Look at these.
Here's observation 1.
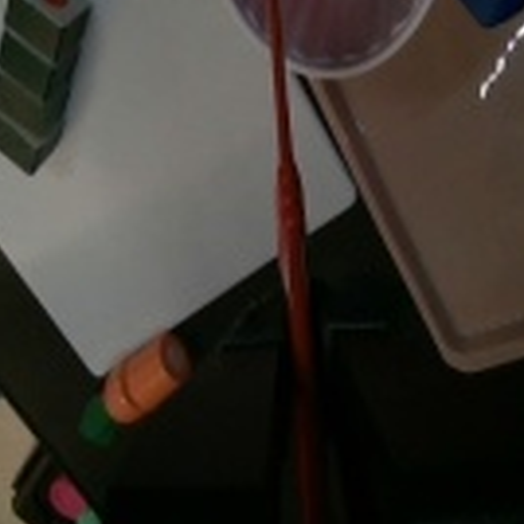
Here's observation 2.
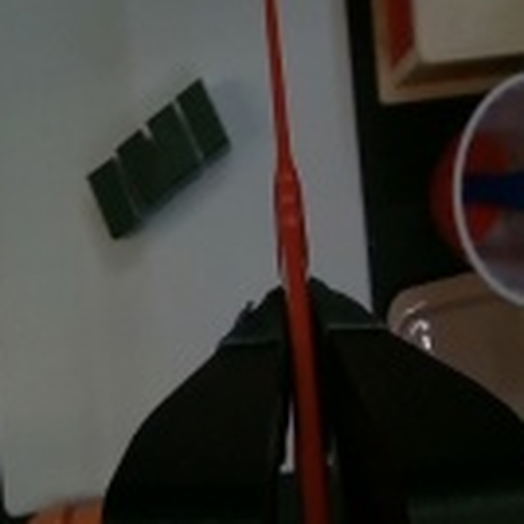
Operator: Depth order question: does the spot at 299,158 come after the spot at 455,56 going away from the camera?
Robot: Yep
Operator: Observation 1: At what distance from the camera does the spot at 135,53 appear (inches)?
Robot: The camera is 15.6 inches from the spot at 135,53.
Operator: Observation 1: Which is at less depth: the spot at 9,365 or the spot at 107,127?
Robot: The spot at 107,127 is the nearer one.
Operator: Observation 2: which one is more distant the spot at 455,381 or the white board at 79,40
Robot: The farther one is the white board at 79,40.
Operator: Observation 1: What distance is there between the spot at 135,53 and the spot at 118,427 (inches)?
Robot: Just about 10.9 inches.
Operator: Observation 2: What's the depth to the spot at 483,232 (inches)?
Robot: It's 16.4 inches away.
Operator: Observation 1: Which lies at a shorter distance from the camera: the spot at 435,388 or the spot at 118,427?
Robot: the spot at 435,388
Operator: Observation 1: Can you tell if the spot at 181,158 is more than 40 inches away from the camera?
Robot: Nope
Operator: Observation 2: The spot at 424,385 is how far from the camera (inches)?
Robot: Roughly 3.6 inches from the viewpoint.
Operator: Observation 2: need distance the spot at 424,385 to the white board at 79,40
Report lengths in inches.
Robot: ~15.6 inches
